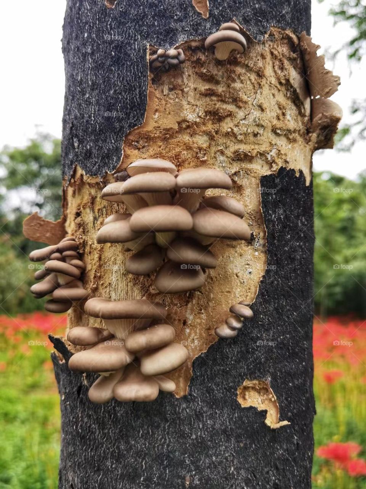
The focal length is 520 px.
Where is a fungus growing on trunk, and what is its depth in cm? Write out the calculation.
Pixel: (59, 275)
Edges: (59, 242), (60, 311)
Apparent size = sqrt((60 - 59)**2 + (311 - 242)**2) = 69 px
Real size ~ 6.8 cm
Distance from the camera = focal length * real size / apparent size = 520 * 6.8 / 69 = 51.2 cm
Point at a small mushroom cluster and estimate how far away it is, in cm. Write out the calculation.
Pixel: (172, 221)
Edges: (102, 196), (248, 239)
Apparent size = sqrt((248 - 102)**2 + (239 - 196)**2) = 152 px
Real size ~ 12.6 cm
Distance from the camera = focal length * real size / apparent size = 520 * 12.6 / 152 = 43.1 cm
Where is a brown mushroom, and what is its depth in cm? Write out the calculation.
Pixel: (125, 314)
Edges: (85, 311), (166, 316)
Apparent size = sqrt((166 - 85)**2 + (316 - 311)**2) = 81 px
Real size ~ 6.8 cm
Distance from the camera = focal length * real size / apparent size = 520 * 6.8 / 81 = 43.7 cm
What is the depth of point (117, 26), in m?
0.485
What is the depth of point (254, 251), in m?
0.480
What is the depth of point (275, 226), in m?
0.485
